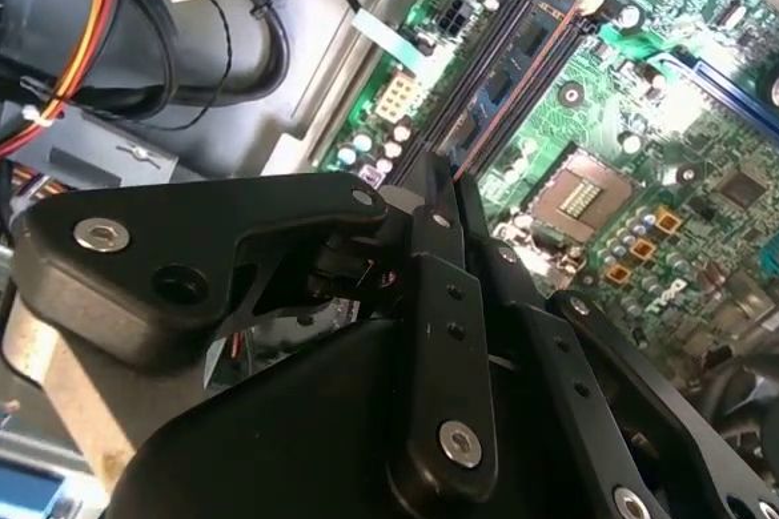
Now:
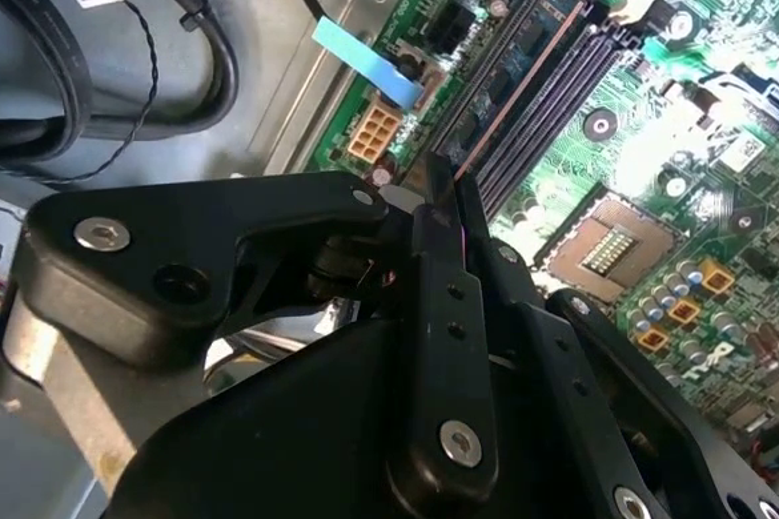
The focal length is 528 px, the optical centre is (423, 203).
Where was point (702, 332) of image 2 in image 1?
[660, 269]
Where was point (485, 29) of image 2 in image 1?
[481, 19]
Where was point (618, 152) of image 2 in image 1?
[586, 116]
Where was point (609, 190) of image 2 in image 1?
[579, 147]
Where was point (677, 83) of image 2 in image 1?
[629, 61]
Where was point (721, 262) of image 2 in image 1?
[671, 209]
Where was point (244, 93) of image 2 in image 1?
[293, 69]
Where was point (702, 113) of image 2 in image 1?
[649, 85]
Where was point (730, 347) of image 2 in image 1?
[683, 284]
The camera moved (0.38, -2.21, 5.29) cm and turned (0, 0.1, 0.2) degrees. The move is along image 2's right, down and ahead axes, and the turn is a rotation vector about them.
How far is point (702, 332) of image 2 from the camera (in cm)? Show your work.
In image 1: (660, 269)
Lens distortion: small
Without the rotation = (660, 269) rotated by (0, -0.1, -0.2) degrees = (659, 268)
Disparity in y = 268 - 332 = -64 px
Pixels from centre = 268 - 203 = 65 px
Depth = (focal length × move down - pixels from centre × move ahead) / disparity = (528 × (-2.21) - 65 × 5.29) / (-64) = (-1166.88 - 343.85) / (-64) = -1510.73 / (-64) = 23.6 cm
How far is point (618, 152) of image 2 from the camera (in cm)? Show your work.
In image 1: (586, 116)
Lens distortion: small
Without the rotation = (586, 116) rotated by (0, -0.1, -0.2) degrees = (585, 115)
Disparity in y = 115 - 152 = -37 px
Pixels from centre = 115 - 203 = -88 px
Depth = (focal length × move down - pixels from centre × move ahead) / disparity = (528 × (-2.21) - (-88) × 5.29) / (-37) = (-1166.88 - (-465.52)) / (-37) = -701.36 / (-37) = 19.0 cm
